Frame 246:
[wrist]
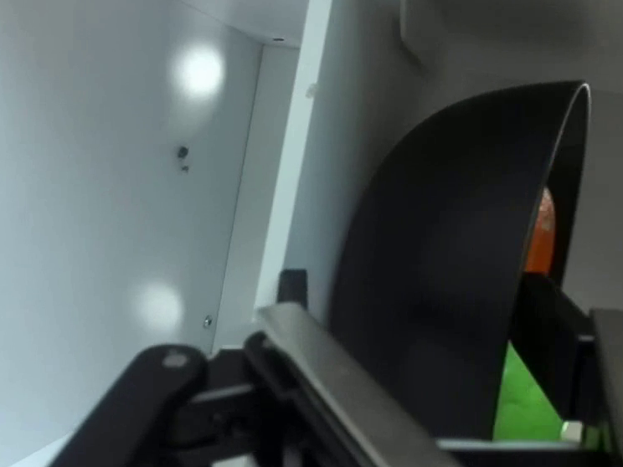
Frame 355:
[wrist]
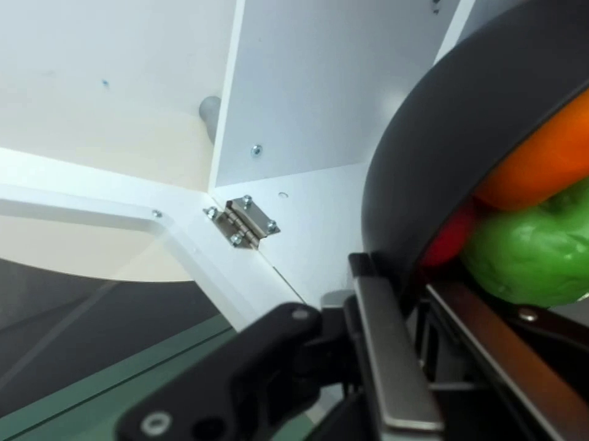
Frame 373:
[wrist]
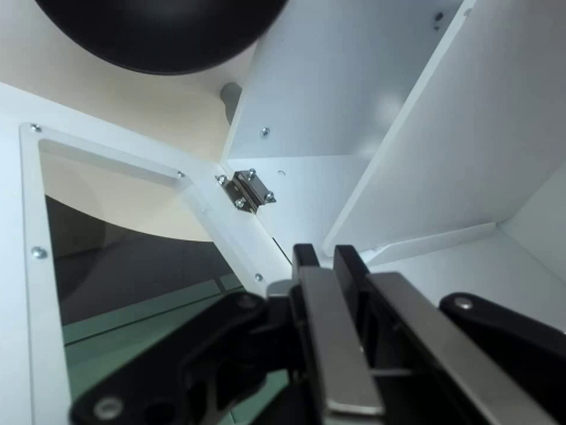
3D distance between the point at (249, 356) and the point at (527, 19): 9.0 inches
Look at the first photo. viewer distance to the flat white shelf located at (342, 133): 7.3 inches
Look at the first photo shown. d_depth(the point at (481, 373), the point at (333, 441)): 2.6 inches
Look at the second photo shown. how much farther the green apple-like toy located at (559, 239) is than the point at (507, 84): 1.4 inches
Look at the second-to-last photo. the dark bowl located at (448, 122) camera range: 4.8 inches
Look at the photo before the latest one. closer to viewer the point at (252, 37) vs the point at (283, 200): The point at (252, 37)
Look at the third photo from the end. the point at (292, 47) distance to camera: 16.8 inches
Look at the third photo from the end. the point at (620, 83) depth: 13.4 inches
